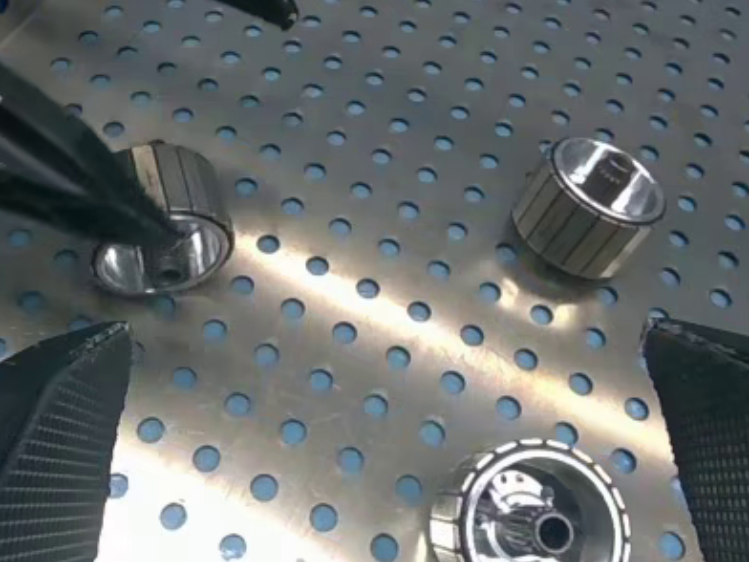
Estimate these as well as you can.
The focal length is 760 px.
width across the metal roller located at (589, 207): 3.4 centimetres
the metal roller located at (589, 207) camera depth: 20.1 centimetres
